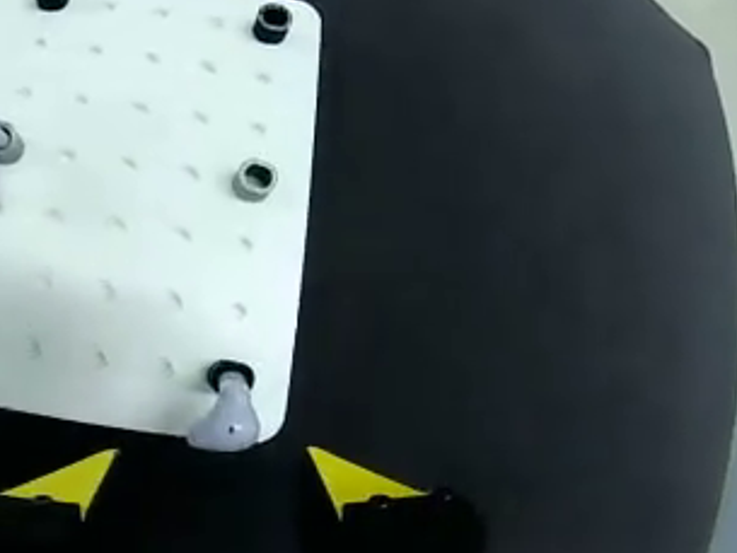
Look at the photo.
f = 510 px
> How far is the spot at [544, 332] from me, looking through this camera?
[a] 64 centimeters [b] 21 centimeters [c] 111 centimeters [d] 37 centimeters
b
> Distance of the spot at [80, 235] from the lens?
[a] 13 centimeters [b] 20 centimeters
a
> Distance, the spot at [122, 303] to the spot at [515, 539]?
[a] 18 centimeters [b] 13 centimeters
a
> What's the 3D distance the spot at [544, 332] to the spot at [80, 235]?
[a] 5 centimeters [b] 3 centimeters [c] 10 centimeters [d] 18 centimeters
d
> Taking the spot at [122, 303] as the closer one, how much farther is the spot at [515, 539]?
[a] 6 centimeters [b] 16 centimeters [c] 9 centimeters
a
